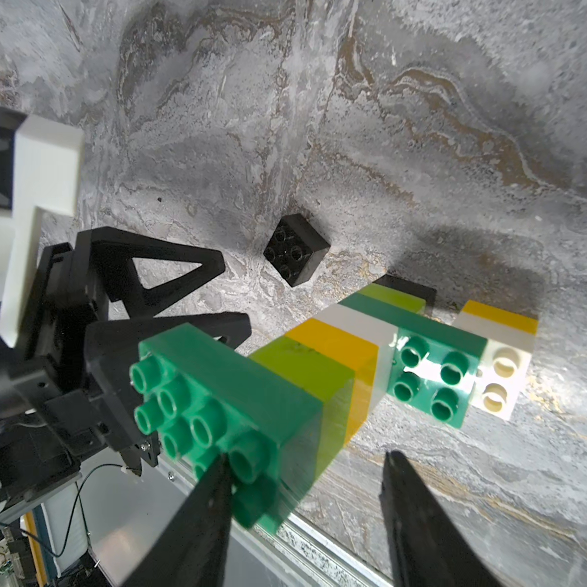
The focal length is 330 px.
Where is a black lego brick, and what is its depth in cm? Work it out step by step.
Location: (296, 249)
Opposite edges: (275, 229), (314, 270)
Span in the image = √((314 - 275)² + (270 - 229)²) = 57 px
Actual span ≈ 3.5 cm
Depth = focal length · actual span / span in the image = 330 · 3.5 / 57 = 20.3 cm
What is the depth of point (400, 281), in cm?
18.8
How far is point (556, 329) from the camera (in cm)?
15.6
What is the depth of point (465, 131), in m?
0.160
